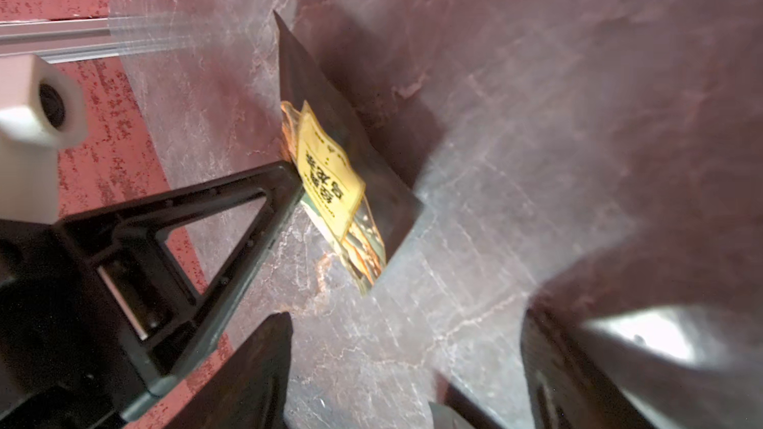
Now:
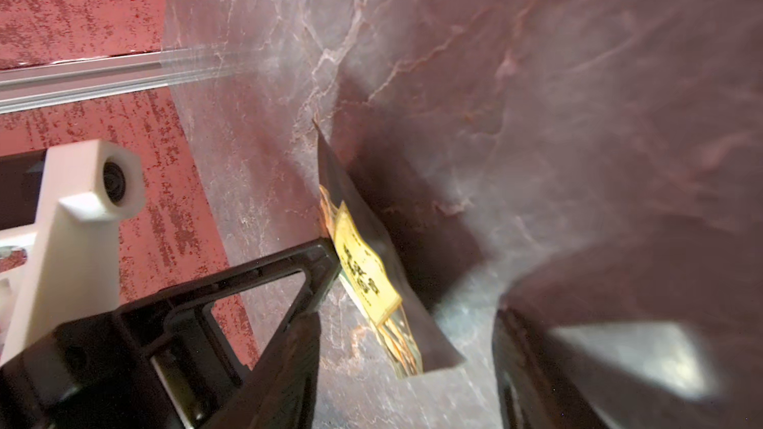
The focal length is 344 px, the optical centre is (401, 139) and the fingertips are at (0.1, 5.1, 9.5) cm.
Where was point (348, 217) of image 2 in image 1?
[311, 115]
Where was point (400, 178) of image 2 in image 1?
[361, 73]
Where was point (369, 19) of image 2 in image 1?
out of view
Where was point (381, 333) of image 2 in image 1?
[345, 248]
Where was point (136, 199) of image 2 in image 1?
[79, 128]
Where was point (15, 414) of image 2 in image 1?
out of view
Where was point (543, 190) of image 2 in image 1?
[492, 37]
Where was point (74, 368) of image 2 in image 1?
[10, 261]
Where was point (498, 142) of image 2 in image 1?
[451, 1]
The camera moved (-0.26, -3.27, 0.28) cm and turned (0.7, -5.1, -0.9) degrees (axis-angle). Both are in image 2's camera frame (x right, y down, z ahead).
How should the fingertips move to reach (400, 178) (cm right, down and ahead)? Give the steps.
In image 1: (361, 73)
Lens distortion: small, but non-square pixels can throw off triangulation
Depth ≈ 11.9 cm
Right of the camera ≈ 0.0 cm
Down from the camera ≈ 1.2 cm
From the fingertips = (right, down, depth) - fingertips = (0.0, 1.2, 11.9) - (0.1, 5.1, 9.5) = (-0.1, -3.9, 2.4) cm
Between the fingers? no
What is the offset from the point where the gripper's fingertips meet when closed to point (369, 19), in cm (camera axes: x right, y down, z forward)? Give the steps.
In image 1: out of view, so can't triangulate
Depth ≈ 11.0 cm
Right of the camera ≈ -1.0 cm
Down from the camera ≈ -3.6 cm
From the fingertips = (right, down, depth) - fingertips = (-1.0, -3.6, 11.0) - (0.1, 5.1, 9.5) = (-1.1, -8.7, 1.5) cm
Between the fingers? no
